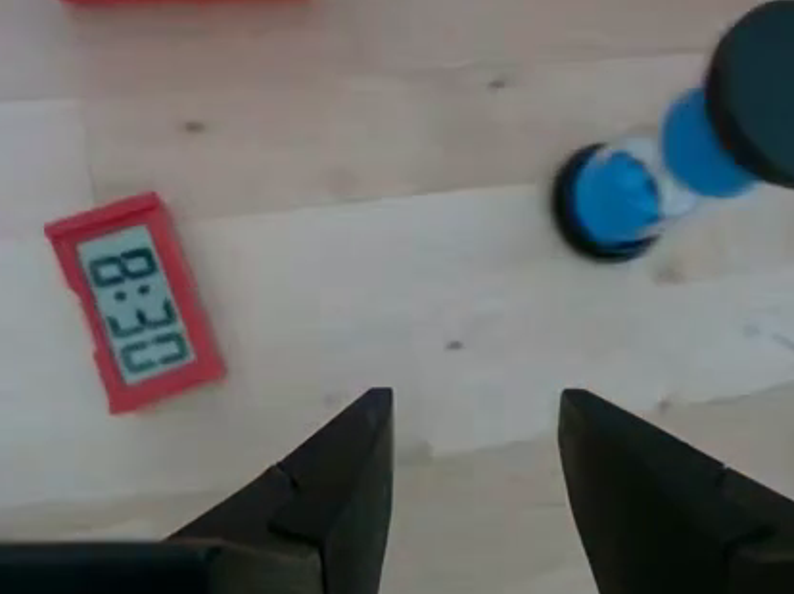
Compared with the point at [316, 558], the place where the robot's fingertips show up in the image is higher.
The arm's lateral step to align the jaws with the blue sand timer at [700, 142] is 6 centimeters to the right.
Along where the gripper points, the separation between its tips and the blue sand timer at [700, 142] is 6 centimeters.
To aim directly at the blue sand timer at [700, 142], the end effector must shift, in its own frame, up.
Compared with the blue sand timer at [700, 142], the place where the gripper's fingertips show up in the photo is lower.
